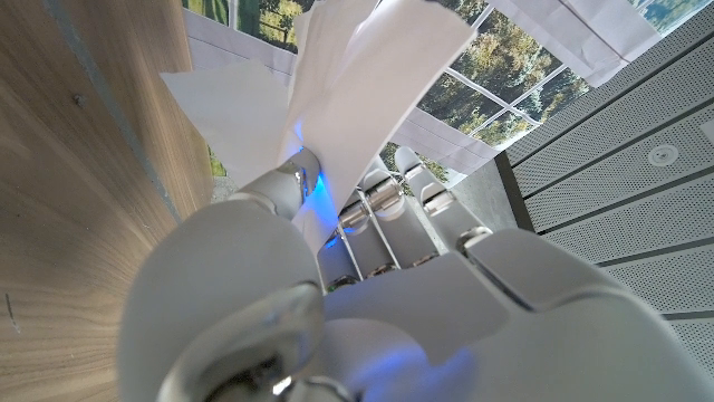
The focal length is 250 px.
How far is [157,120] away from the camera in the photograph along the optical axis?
387mm

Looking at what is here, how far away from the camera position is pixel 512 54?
47.7 centimetres

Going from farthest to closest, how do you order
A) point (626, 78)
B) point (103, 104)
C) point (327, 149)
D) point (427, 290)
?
point (626, 78) > point (103, 104) > point (327, 149) > point (427, 290)

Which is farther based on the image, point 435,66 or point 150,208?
point 150,208

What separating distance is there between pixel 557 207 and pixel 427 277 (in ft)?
5.077

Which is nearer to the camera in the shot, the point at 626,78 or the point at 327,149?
the point at 327,149

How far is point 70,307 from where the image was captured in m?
0.249

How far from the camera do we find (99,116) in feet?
0.840

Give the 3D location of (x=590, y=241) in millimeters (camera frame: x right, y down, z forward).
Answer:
(1062, 144, 1103)

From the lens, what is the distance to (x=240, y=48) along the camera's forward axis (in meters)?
0.493

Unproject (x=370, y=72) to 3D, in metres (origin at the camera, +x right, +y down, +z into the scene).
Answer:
(0.009, -0.055, 0.110)

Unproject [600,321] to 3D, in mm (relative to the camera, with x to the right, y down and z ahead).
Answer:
(49, 21, 49)

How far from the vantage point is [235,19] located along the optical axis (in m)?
0.449

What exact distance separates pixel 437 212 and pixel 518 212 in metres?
1.608

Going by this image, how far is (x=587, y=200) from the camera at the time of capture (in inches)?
44.50

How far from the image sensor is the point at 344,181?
119 millimetres

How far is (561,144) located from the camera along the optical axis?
125.3 centimetres

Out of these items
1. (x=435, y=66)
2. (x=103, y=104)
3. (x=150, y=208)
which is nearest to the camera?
(x=435, y=66)

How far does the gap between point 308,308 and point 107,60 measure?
356 millimetres

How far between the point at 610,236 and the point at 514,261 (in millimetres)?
1433

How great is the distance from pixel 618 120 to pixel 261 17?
1.437 metres

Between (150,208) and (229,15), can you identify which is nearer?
(150,208)

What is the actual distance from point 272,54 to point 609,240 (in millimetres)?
1421
